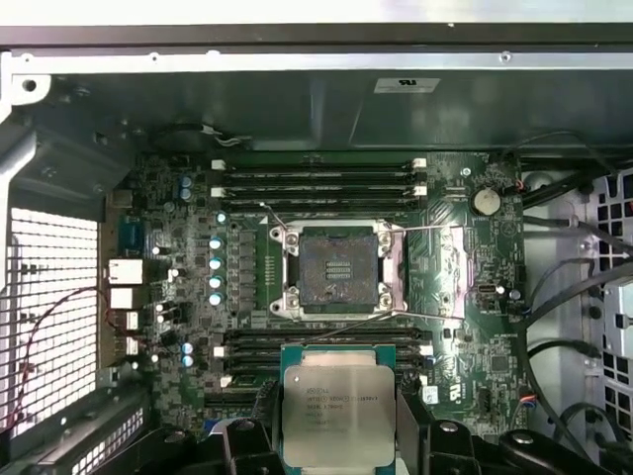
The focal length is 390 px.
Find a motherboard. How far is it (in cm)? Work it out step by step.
Location: (278, 247)
Endpoints: (149, 291), (523, 297)
Size in pixels = √((523 - 149)² + (297 - 291)²) = 374 px
Real size ≈ 28.5 cm
Distance = focal length × real size / size in pixels = 390 × 28.5 / 374 = 29.7 cm
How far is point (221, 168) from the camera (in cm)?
28.5
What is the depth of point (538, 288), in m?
0.308
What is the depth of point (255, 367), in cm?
29.2
